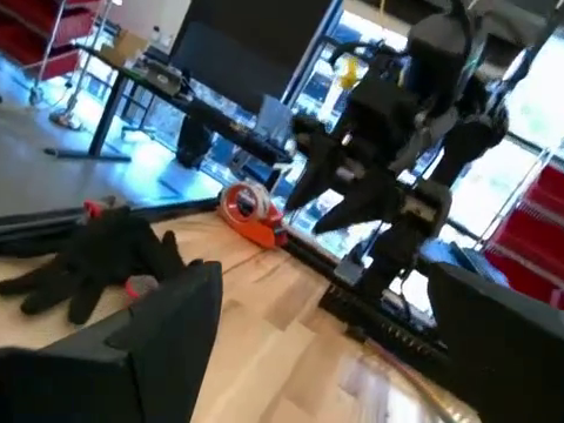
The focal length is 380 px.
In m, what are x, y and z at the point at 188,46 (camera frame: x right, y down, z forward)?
(-0.917, -1.619, 3.724)

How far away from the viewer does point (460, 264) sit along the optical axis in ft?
4.222

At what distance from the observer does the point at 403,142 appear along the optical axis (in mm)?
347

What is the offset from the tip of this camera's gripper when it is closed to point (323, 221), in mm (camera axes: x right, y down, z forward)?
(27, -11, 227)

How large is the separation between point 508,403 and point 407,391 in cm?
56.7

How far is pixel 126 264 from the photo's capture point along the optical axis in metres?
0.444

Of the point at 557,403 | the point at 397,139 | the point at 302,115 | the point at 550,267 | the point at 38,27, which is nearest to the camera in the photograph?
the point at 557,403

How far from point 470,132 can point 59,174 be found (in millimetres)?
2674

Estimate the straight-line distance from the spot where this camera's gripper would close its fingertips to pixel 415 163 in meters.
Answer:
0.301

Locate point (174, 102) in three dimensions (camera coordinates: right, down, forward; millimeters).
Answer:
(-679, -686, 2400)

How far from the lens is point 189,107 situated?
2449mm

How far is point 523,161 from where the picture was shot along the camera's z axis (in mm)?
3198

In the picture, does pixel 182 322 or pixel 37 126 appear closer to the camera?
pixel 182 322

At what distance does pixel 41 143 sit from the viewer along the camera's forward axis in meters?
2.852

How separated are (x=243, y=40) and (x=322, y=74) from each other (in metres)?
0.817

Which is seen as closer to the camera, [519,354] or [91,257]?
[519,354]

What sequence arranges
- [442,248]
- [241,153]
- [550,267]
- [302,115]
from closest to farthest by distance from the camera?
[302,115], [442,248], [241,153], [550,267]

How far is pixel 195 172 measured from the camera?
4.057 metres

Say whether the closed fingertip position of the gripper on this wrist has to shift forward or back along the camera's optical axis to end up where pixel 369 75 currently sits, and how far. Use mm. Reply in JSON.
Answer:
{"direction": "forward", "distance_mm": 231}

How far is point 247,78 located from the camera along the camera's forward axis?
364.8 centimetres

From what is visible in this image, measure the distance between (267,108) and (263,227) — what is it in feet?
9.499

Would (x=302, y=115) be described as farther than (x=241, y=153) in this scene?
No

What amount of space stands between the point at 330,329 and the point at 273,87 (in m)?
3.306

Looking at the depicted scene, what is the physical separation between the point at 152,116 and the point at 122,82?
1.304 metres

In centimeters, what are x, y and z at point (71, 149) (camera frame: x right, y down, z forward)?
(-169.3, -49.5, 303.3)

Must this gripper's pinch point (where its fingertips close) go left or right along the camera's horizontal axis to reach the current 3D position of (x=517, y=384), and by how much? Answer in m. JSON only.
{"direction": "right", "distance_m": 0.030}

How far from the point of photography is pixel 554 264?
2.761 metres
